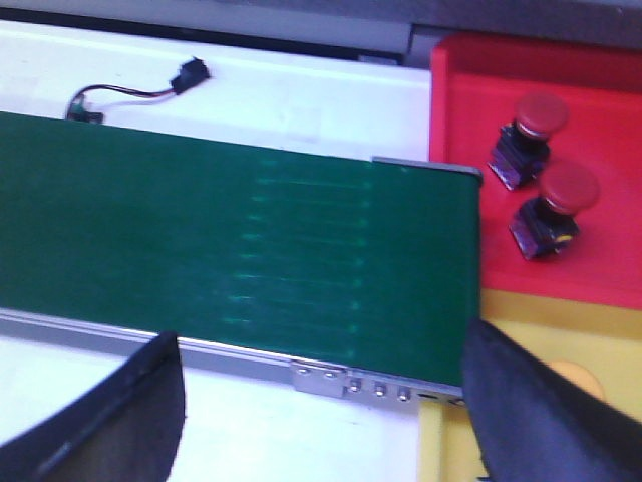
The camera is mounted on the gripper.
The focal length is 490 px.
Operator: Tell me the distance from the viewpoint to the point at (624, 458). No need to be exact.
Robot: about 0.06 m
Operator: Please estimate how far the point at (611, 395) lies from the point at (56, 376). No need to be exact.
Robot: about 0.39 m
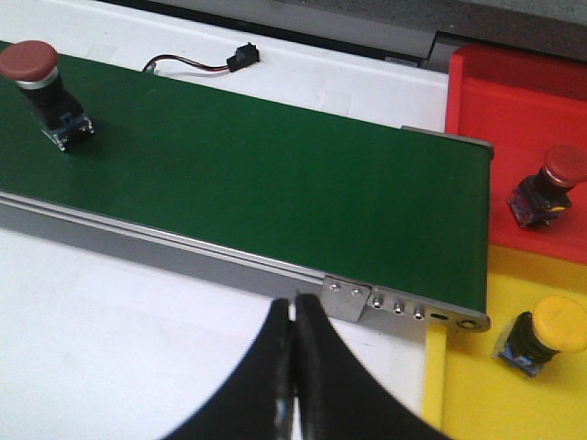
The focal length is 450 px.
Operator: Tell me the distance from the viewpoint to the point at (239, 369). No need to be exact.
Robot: about 0.08 m
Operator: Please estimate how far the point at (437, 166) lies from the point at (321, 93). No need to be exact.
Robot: about 0.19 m
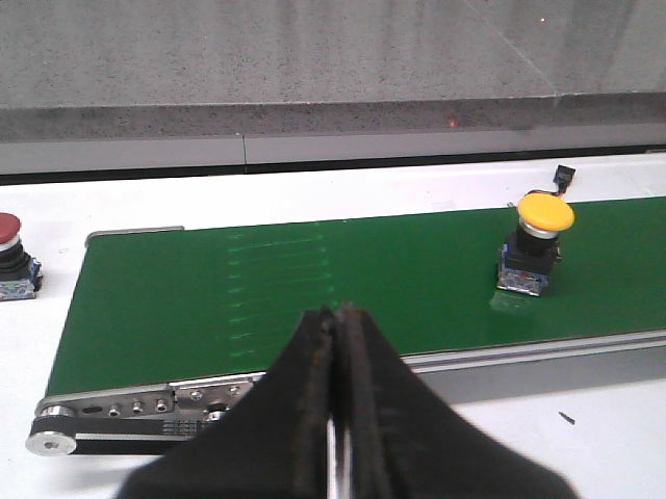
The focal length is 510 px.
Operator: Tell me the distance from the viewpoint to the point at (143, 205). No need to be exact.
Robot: about 0.56 m
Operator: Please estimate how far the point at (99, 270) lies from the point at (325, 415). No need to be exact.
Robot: about 0.37 m
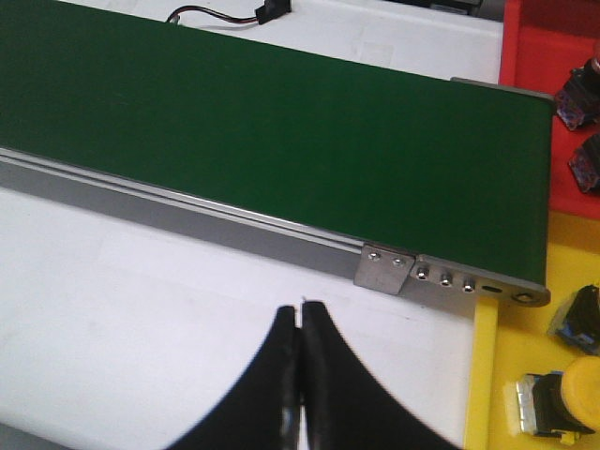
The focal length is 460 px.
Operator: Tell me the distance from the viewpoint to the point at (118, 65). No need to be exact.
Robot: about 0.36 m
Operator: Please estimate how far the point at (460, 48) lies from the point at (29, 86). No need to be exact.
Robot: about 0.39 m
